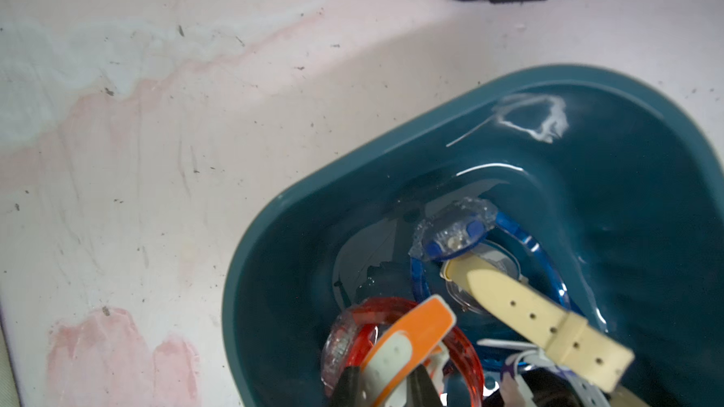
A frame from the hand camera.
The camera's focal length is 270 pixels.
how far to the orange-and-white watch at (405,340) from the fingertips 2.0 centimetres away.
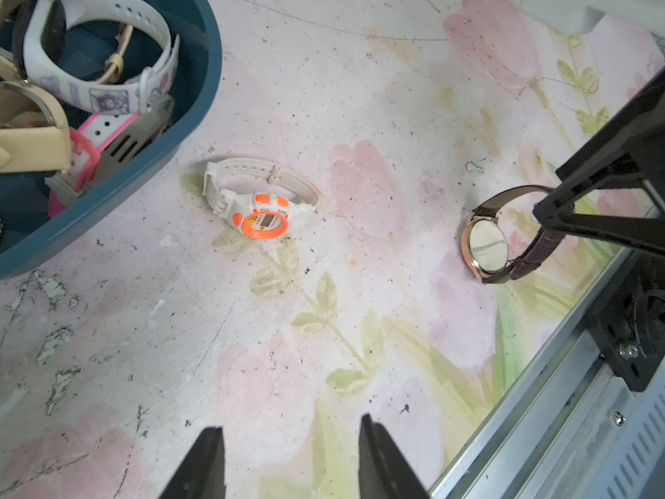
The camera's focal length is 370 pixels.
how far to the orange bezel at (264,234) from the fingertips 12.9 centimetres away.
